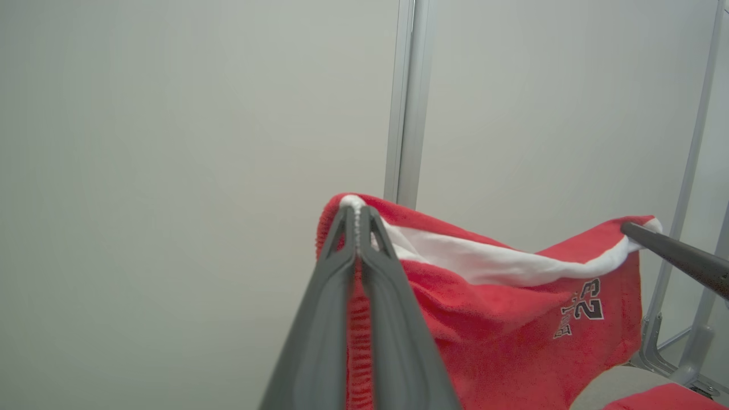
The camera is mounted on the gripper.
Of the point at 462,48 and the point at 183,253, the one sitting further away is the point at 462,48.
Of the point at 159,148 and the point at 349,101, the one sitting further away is the point at 349,101.
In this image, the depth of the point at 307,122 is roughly 43 cm.
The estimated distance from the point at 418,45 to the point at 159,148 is 43 cm.
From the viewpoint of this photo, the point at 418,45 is 47 cm away.
